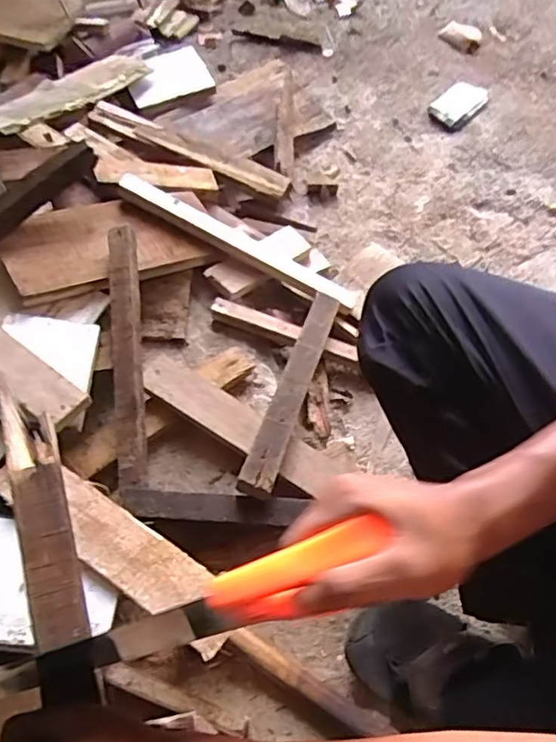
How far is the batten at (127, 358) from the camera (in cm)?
69.3
